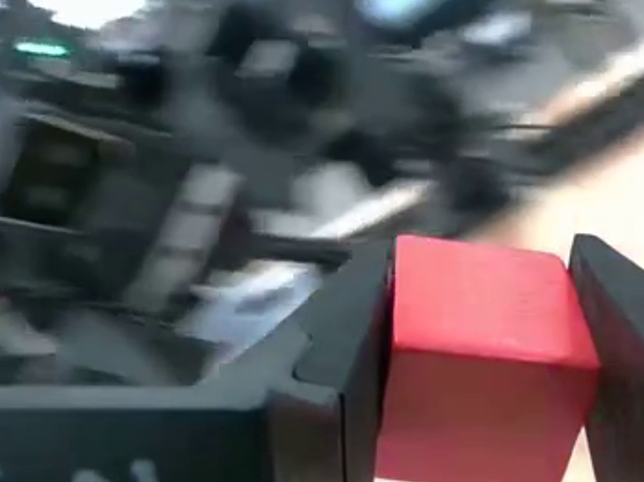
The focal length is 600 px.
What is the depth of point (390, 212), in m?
0.714
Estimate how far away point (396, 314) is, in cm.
8.6
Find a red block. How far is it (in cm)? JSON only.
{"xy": [494, 366], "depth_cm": 8.1}
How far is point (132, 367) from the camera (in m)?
0.221
